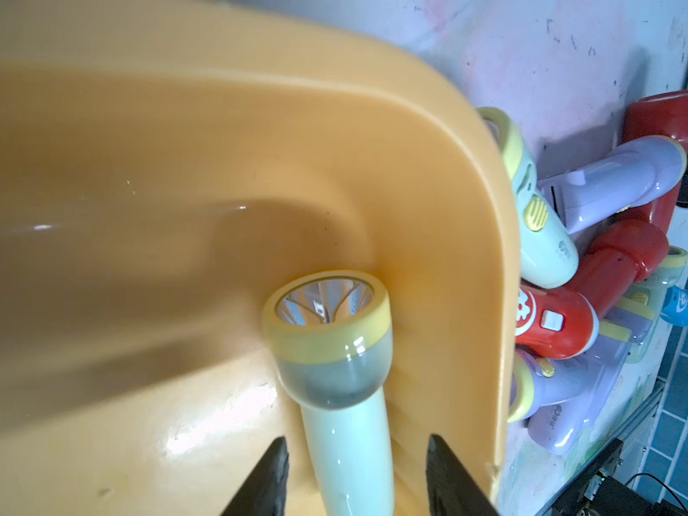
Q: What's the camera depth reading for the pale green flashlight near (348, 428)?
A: Approximately 105 millimeters.
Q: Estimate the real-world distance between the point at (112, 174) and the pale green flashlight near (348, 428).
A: I'd say 109 millimeters.
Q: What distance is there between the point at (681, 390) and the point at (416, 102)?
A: Close to 862 millimeters.
